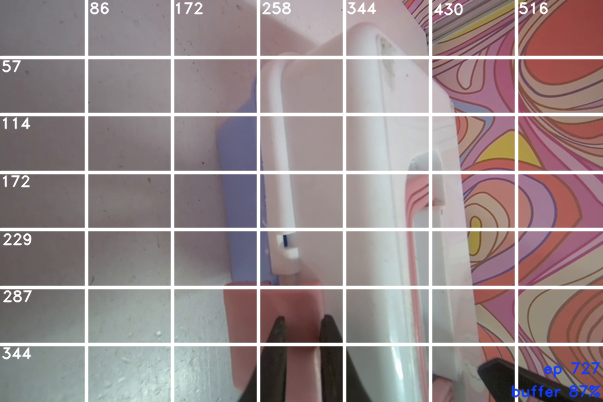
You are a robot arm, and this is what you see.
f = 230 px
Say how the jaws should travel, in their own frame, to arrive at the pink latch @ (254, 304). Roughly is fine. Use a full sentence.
Using the gripper's own axes, the move from the fingertips to the pink latch @ (254, 304) is 2cm left, 0cm up and 1cm forward.

